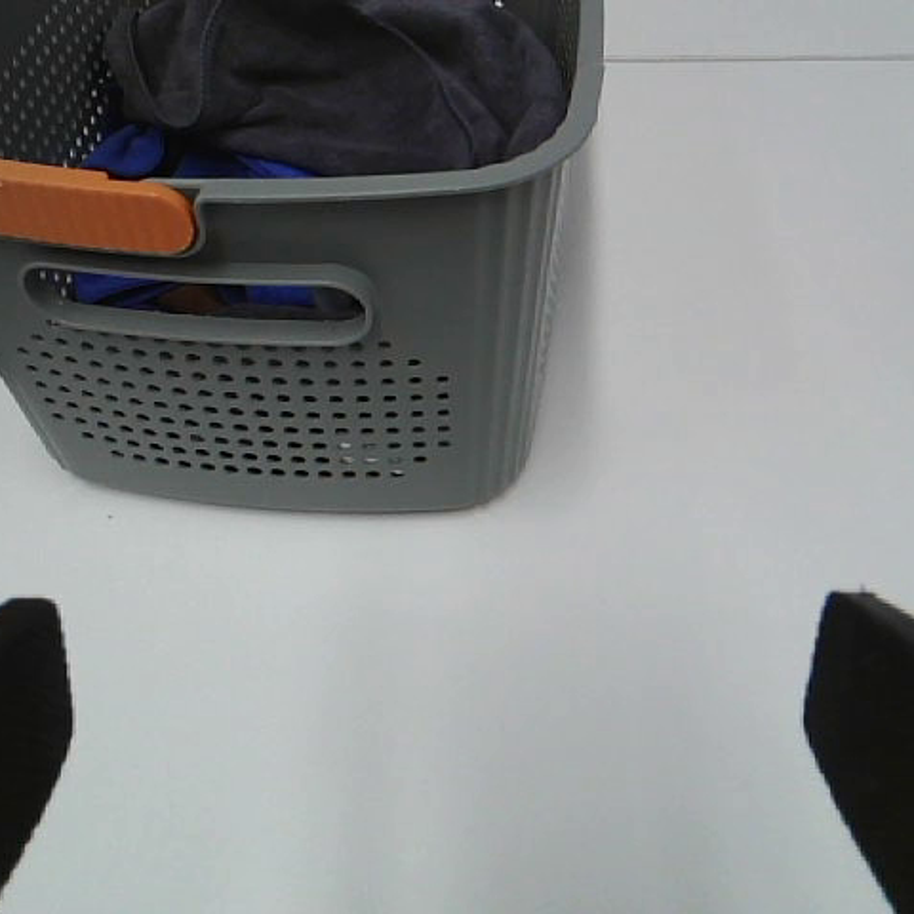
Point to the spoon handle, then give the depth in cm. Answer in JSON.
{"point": null, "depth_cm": null}
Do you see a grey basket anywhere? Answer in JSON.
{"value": true}
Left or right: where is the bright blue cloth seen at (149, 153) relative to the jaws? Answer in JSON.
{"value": "left"}
